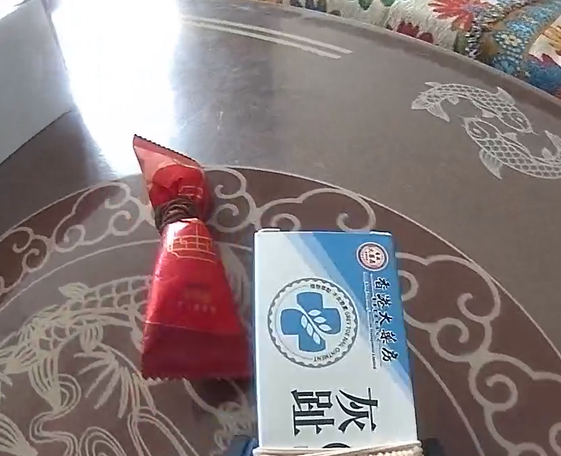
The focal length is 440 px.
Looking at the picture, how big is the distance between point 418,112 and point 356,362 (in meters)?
0.189

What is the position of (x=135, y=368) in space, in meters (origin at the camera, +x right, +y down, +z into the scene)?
(-0.057, 0.051, 0.155)

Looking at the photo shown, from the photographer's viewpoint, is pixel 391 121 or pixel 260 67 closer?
pixel 391 121

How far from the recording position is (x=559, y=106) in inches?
10.21

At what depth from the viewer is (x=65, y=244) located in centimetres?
20.6

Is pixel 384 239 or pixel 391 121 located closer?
pixel 384 239

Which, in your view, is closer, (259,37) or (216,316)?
(216,316)

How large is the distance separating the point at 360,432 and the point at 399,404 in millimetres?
13

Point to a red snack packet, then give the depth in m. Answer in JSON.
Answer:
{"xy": [186, 298], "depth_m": 0.143}

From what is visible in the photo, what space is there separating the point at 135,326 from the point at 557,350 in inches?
6.71

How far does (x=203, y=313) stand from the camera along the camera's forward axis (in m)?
0.142

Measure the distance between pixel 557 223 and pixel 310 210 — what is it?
122 mm

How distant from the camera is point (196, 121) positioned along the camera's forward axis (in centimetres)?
26.3

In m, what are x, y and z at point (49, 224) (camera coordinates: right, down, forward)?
(-0.128, -0.009, 0.219)

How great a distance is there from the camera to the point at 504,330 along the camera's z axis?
0.491 feet

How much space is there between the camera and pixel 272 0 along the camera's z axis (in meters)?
0.727

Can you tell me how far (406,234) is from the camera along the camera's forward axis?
0.186 metres

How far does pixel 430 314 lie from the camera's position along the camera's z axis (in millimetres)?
157
